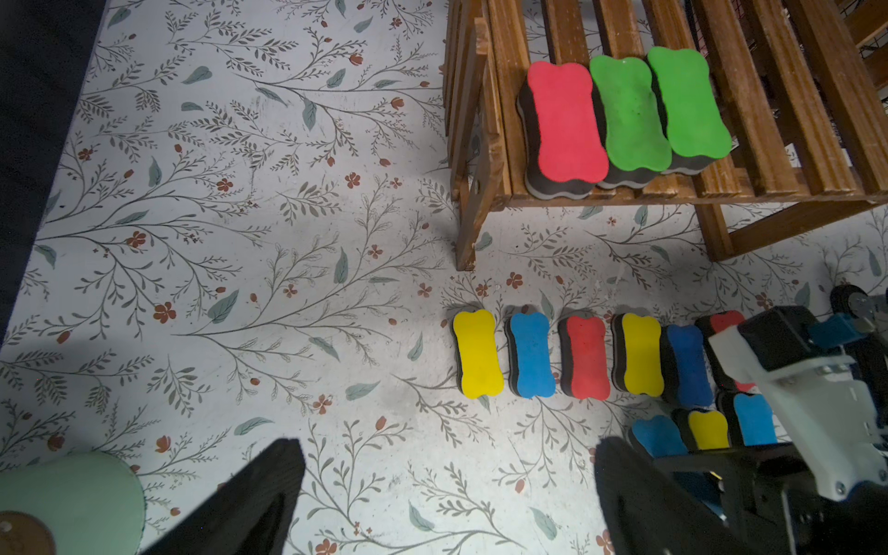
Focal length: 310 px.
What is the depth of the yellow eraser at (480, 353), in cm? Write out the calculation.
Actual size ≈ 3.4 cm
Endpoints: (460, 356), (496, 351)
Size in the image = sqrt((496 - 460)^2 + (356 - 351)^2) = 36 px
Distance = focal length * actual size / size in the image = 310 * 3.4 / 36 = 29.3 cm
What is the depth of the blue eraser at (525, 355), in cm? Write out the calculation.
Actual size ≈ 3.5 cm
Endpoints: (510, 356), (548, 354)
Size in the image = sqrt((548 - 510)^2 + (356 - 354)^2) = 38 px
Distance = focal length * actual size / size in the image = 310 * 3.5 / 38 = 28.6 cm
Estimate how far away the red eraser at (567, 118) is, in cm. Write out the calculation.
Actual size ≈ 6.4 cm
Endpoints: (560, 65), (576, 179)
Size in the image = sqrt((576 - 560)^2 + (179 - 65)^2) = 115 px
Distance = focal length * actual size / size in the image = 310 * 6.4 / 115 = 17.3 cm
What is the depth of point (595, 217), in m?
0.344
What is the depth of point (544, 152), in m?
0.159
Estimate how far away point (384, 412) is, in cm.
27.8
